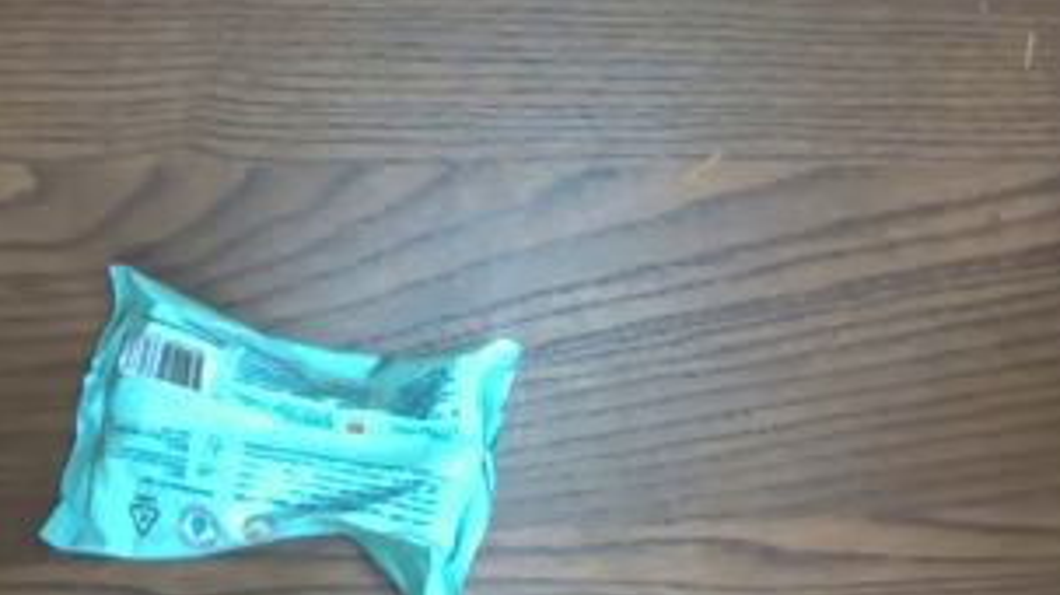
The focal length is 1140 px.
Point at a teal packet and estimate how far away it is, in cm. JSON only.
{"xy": [257, 439], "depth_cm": 32.6}
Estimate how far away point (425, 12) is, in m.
0.375
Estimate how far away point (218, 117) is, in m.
0.361
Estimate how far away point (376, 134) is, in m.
0.369
